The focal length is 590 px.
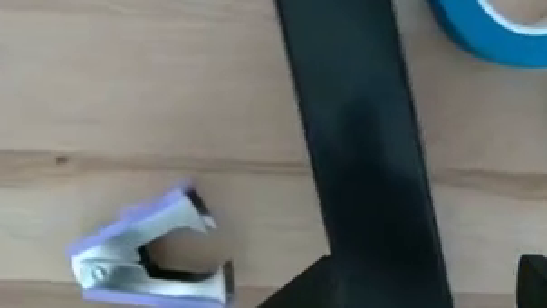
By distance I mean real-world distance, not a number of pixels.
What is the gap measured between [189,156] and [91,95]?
0.04 meters

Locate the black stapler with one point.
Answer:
(357,151)

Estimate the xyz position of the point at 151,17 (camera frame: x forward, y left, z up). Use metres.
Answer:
(0.202, 0.039, 0.044)

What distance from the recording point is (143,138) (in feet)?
0.69

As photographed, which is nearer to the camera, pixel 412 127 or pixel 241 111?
pixel 412 127

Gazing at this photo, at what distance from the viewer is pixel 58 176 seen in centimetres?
21.8

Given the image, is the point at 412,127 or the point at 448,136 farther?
the point at 448,136

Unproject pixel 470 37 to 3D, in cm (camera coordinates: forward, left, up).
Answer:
(17.1, -5.9, 3.5)

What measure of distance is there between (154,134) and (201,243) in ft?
0.14

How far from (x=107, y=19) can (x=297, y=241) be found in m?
0.10

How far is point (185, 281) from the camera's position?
0.675 ft

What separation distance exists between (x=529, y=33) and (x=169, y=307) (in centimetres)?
15.0

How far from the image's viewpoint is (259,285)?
22.0 centimetres

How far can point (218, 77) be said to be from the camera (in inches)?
8.04

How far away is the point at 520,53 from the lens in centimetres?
16.8

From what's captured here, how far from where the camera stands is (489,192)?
0.663ft

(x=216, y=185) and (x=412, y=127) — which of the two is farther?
(x=216, y=185)

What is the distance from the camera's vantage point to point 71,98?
8.31 inches
